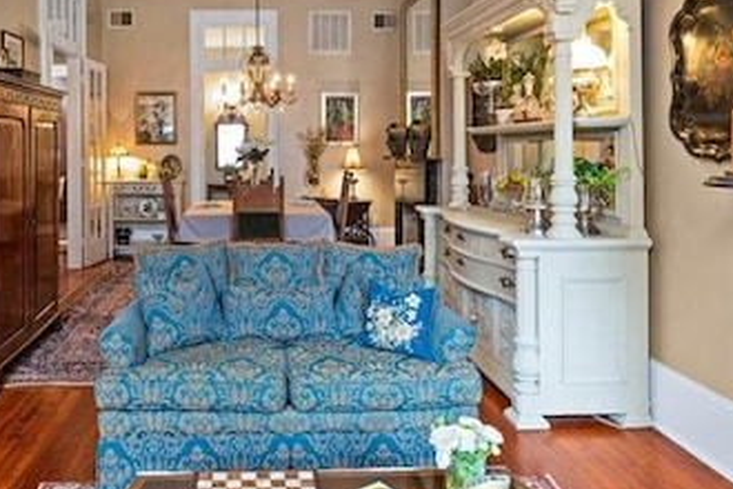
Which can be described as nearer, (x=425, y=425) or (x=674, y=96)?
(x=425, y=425)

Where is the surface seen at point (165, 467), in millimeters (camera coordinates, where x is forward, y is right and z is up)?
(2908, -797, -870)

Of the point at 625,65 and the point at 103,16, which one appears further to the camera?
the point at 103,16

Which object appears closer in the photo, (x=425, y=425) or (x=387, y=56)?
(x=425, y=425)

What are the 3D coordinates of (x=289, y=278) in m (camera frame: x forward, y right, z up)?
(3.59, -0.38, -0.16)

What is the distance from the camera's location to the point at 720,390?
11.6ft

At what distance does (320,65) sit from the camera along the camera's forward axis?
30.7ft

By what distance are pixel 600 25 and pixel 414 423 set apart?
2.65 metres

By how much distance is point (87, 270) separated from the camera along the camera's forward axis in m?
7.81

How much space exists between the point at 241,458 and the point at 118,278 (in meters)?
4.86

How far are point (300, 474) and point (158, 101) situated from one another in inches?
302

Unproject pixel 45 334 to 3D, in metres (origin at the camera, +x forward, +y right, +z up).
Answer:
(5.12, -2.32, -0.66)

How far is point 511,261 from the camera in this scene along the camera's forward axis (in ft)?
13.2

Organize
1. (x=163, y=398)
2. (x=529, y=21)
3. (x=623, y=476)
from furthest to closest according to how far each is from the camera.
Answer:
(x=529, y=21), (x=623, y=476), (x=163, y=398)

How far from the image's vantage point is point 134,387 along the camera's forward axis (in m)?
2.84

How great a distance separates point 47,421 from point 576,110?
132 inches

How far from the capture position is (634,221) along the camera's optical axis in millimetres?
4022

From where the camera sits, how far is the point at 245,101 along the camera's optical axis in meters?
7.39

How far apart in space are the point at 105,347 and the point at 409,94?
6.70 metres

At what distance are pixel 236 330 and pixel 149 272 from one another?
49 cm

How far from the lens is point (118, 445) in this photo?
2846mm

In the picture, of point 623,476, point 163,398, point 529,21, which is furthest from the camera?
point 529,21

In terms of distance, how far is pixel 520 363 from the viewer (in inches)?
154
